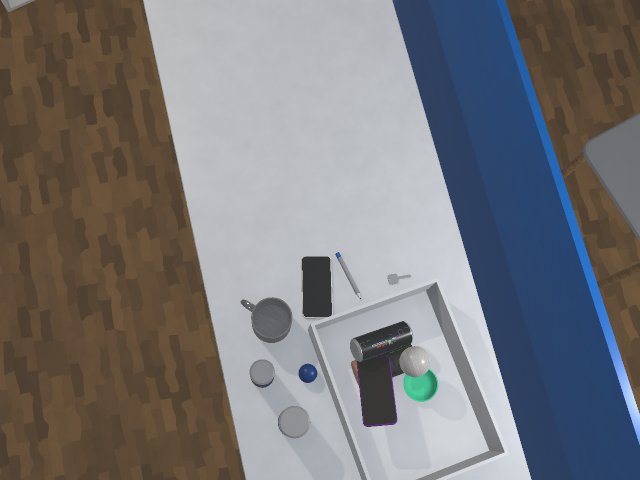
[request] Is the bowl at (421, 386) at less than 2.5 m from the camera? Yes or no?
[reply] Yes
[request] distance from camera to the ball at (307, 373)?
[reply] 1.72 m
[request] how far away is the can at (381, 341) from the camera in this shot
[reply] 1.67 m
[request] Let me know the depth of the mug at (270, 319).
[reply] 1.78 m
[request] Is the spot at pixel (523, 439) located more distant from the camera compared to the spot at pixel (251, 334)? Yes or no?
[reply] Yes
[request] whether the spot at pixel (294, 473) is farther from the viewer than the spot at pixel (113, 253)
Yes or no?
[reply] No
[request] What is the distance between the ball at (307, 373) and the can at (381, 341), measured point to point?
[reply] 0.18 m
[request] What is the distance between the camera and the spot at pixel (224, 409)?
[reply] 2.54 m
